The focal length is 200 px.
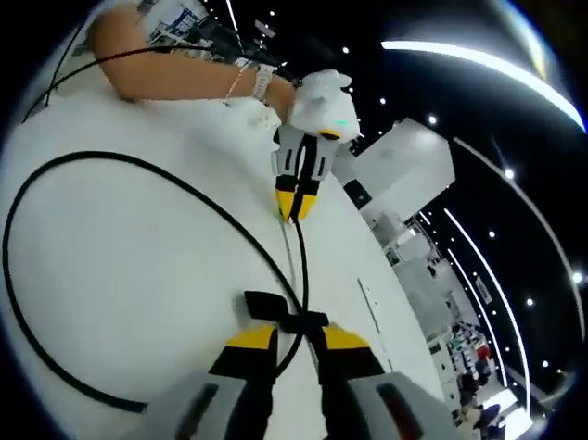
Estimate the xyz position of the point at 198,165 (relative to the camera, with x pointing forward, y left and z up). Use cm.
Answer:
(21.0, 11.6, 6.8)

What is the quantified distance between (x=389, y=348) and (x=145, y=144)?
486 millimetres

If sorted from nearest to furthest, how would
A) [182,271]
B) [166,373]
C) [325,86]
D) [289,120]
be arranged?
[166,373] < [182,271] < [325,86] < [289,120]

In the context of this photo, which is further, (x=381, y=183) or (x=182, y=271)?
(x=381, y=183)

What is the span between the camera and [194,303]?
0.106 meters

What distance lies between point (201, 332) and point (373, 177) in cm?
315.5

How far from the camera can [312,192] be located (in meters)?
0.270

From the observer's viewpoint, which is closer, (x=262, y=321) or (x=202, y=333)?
(x=202, y=333)

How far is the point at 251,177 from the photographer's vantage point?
12.00 inches

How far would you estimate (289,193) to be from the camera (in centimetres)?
25.9

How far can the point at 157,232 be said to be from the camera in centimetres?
11.6

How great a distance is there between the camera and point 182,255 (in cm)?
12.3

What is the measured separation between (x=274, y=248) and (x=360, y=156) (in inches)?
136.80

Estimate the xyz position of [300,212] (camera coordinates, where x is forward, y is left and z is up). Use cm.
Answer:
(27.5, -0.8, 1.0)

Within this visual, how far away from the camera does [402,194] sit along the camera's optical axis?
2.745 metres

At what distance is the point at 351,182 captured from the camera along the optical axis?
2784 mm

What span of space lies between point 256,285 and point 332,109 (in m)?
0.185

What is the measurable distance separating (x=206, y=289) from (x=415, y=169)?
3.100 m

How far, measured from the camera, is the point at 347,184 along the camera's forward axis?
282.5cm

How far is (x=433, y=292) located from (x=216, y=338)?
1071 millimetres

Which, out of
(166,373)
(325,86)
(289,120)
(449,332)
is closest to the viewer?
(166,373)

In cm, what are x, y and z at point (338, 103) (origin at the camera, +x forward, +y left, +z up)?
(17.3, -4.6, 12.3)

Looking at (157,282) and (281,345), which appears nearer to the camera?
(157,282)
